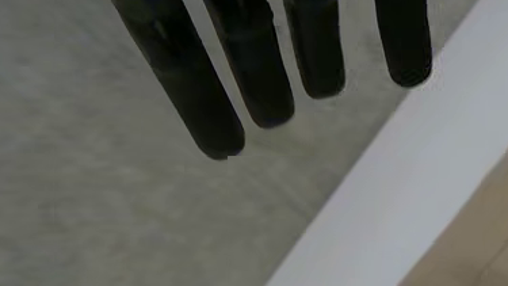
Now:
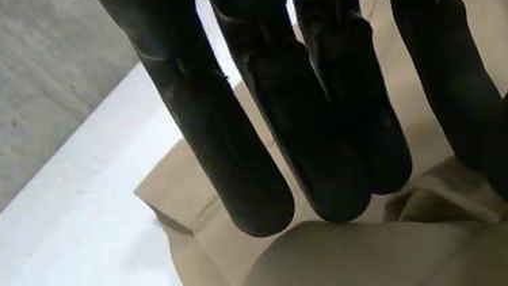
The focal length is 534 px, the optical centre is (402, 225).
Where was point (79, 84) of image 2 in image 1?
[309, 192]
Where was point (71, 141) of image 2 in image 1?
[305, 238]
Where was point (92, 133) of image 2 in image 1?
[324, 233]
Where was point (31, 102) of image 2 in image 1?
[278, 209]
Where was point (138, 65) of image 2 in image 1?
[352, 173]
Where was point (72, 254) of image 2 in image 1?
out of view
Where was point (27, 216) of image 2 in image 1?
out of view
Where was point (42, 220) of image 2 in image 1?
out of view
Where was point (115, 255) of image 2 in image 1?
out of view
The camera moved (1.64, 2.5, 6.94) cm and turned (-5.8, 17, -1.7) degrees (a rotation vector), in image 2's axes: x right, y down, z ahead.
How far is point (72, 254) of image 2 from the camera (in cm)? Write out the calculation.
Match in image 1: out of view, so can't triangulate
Estimated depth ≈ 28.0 cm
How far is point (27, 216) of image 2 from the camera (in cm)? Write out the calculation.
Match in image 1: out of view, so can't triangulate
Estimated depth ≈ 38.3 cm
